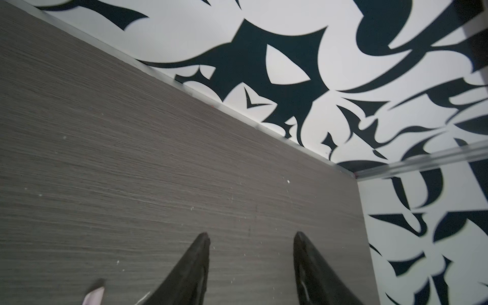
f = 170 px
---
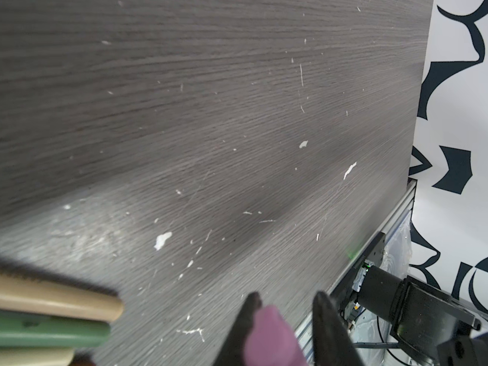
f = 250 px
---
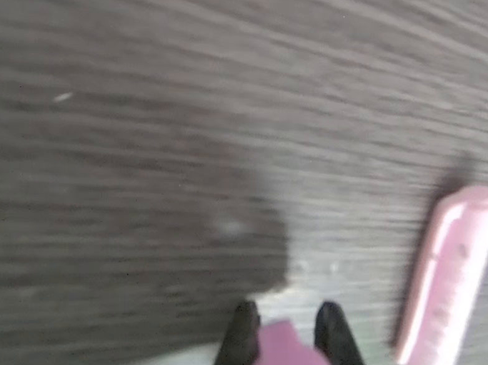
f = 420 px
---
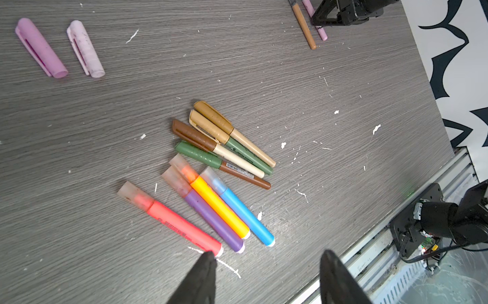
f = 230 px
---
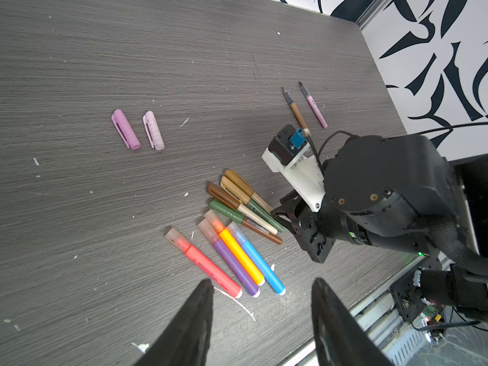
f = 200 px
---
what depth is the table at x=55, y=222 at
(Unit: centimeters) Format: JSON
{"result_cm": 26.5}
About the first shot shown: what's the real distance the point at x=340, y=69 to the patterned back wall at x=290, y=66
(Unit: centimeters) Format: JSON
{"result_cm": 9.9}
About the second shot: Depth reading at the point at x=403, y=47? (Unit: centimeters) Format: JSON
{"result_cm": 32.2}
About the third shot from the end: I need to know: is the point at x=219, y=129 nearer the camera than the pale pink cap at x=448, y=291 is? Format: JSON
{"result": true}
